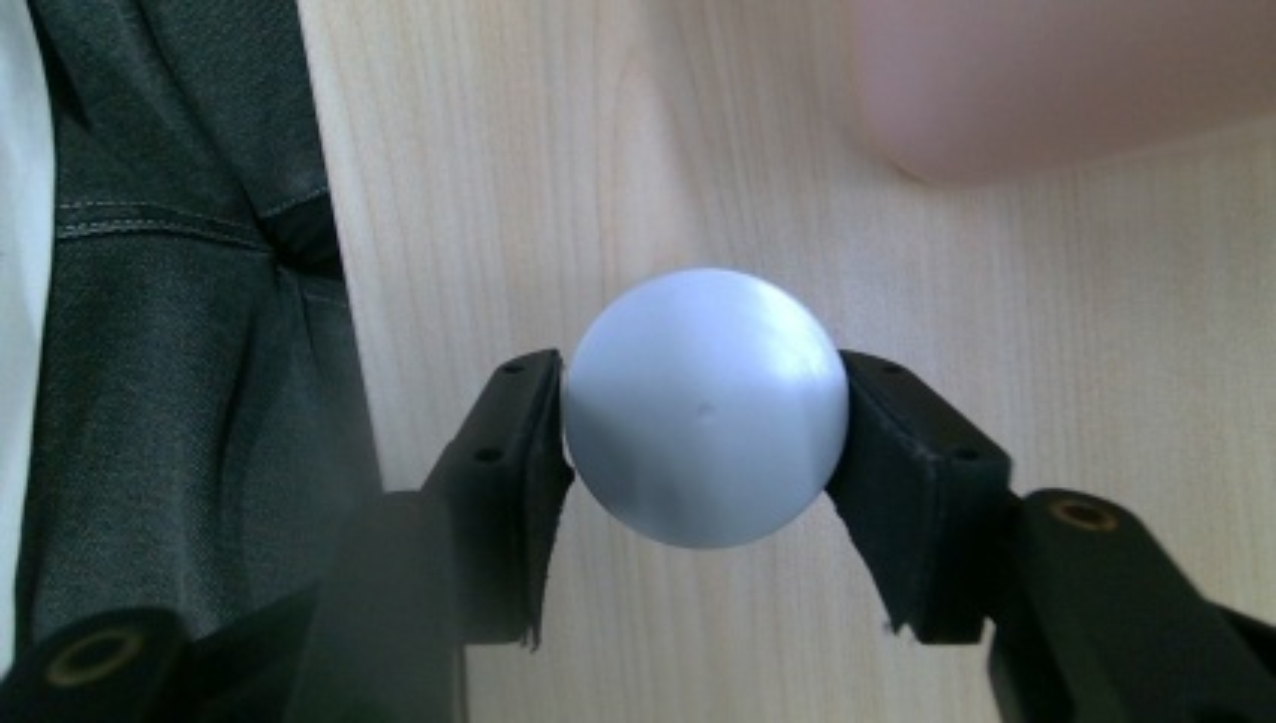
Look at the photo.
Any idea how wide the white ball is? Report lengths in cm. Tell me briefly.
About 3.9 cm across.

